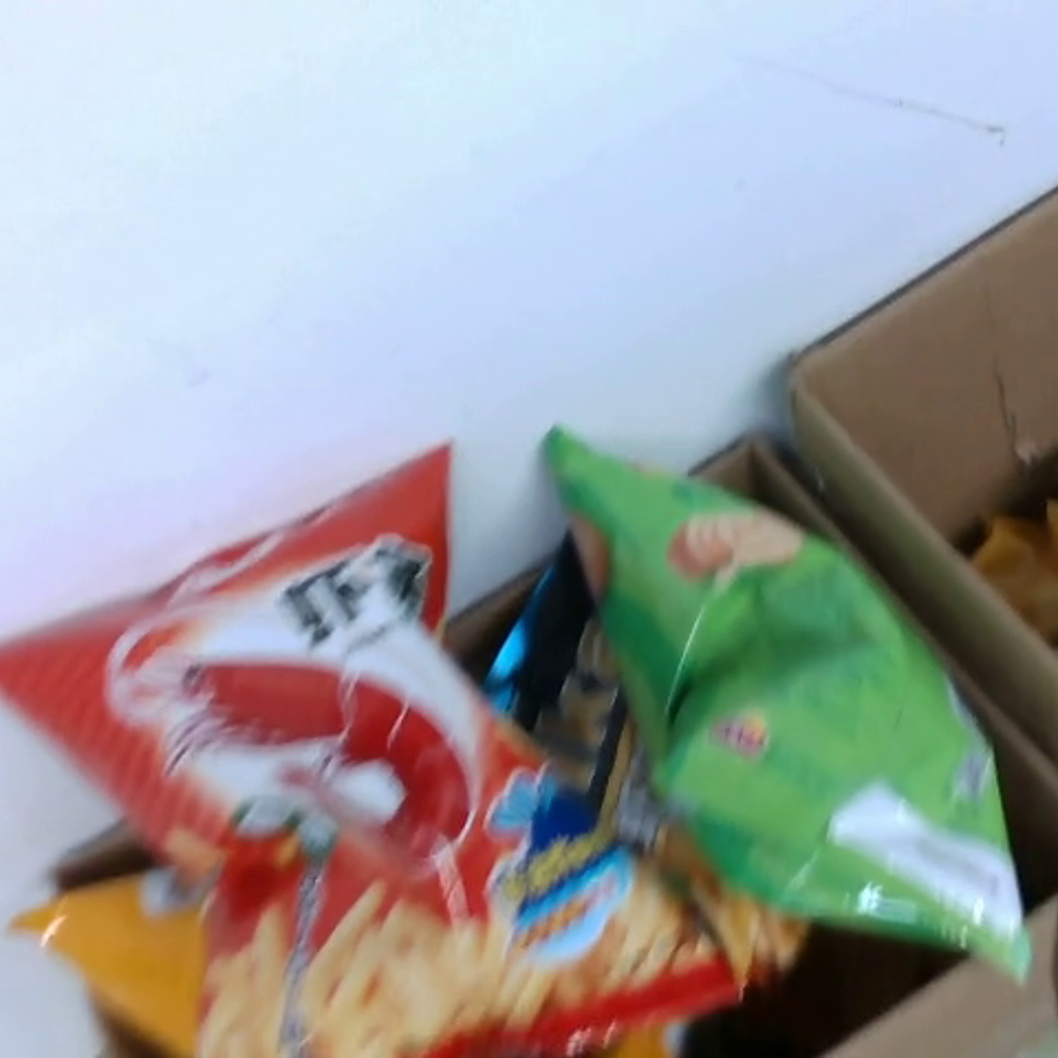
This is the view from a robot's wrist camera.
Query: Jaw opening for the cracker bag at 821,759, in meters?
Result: 0.098 meters
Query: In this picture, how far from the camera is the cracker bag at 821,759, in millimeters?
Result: 395 millimeters
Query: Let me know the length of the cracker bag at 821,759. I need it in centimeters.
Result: 21.0 centimeters
